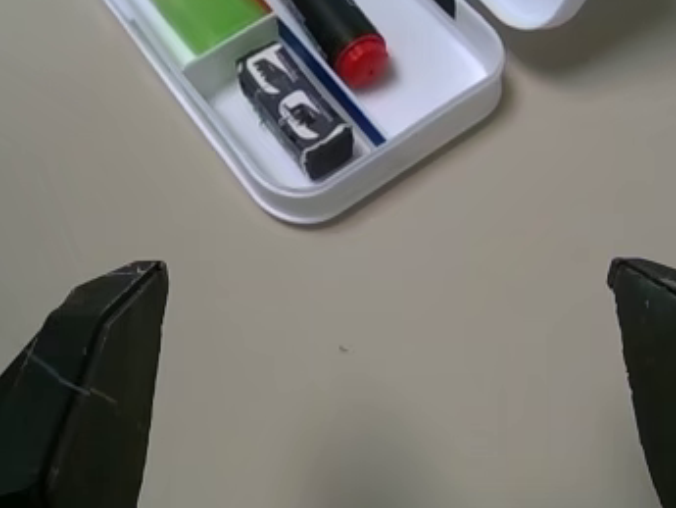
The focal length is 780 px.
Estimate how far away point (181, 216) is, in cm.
22.7
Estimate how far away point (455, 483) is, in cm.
18.9
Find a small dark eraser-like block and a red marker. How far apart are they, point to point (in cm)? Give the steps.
Small dark eraser-like block: pixel (283, 93), depth: about 22.6 cm
Red marker: pixel (355, 50), depth: about 22.9 cm
Offset across the image: about 2.5 cm
Depth offset = 22.9 - 22.6 = 0.3 cm
Total distance = sqrt(offset across the image^2 + depth offset^2) = sqrt(2.5^2 + 0.3^2) = 2.5 cm
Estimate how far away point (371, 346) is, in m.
0.21
